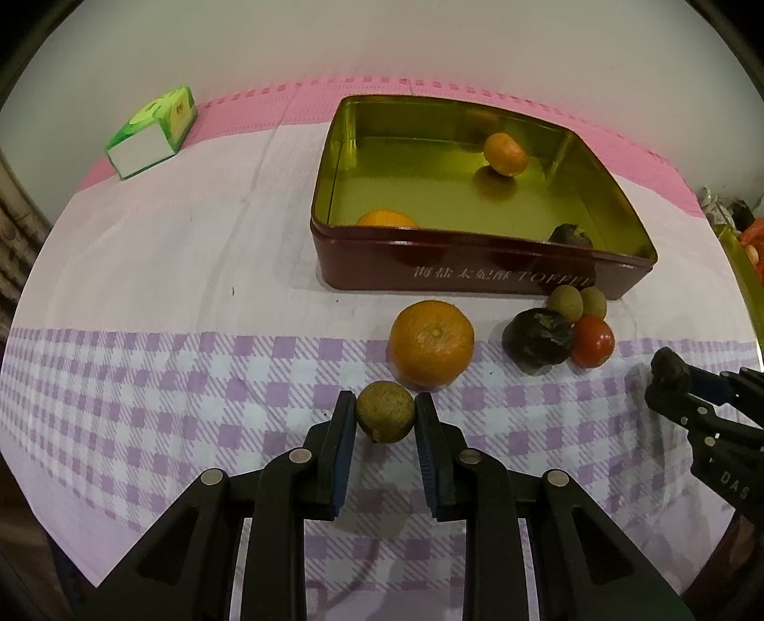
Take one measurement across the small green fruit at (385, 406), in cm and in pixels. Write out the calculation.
Physical size ~ 2.5 cm
Endpoints: (385, 380), (385, 444)
Apparent size = 444 - 380 = 64 px
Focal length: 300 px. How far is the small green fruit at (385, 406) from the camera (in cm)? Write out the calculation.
Distance = focal length * physical size / apparent size = 300 * 2.5 / 64 = 11.7 cm
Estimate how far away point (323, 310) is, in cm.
16.5
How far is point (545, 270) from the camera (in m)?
0.149
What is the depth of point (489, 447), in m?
0.135
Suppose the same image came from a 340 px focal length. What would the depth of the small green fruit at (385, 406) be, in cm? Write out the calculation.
Distance = focal length * physical size / apparent size = 340 * 2.5 / 64 = 13.3 cm
